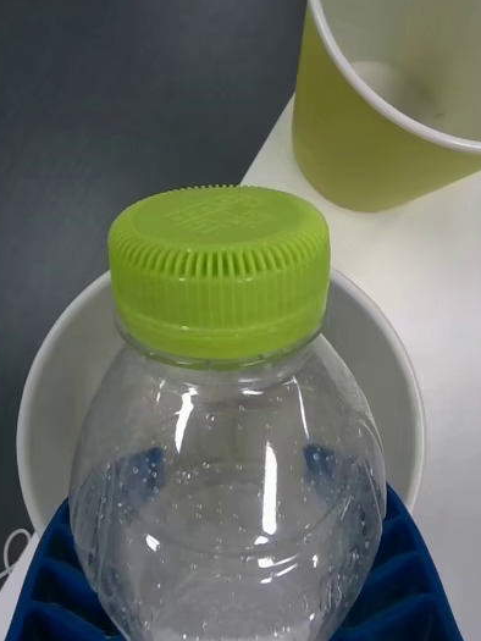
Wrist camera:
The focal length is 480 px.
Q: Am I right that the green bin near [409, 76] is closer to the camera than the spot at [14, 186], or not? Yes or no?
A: Yes
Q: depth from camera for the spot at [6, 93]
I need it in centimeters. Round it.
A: The spot at [6, 93] sits about 124cm away.
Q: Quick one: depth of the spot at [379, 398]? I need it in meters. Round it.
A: Roughly 0.28m.
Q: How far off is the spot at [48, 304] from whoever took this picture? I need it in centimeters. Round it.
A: I'd estimate 124cm.
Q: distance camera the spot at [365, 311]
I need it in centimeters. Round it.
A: Around 25cm.
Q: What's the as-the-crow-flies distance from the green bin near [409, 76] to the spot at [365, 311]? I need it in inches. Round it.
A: Around 14in.
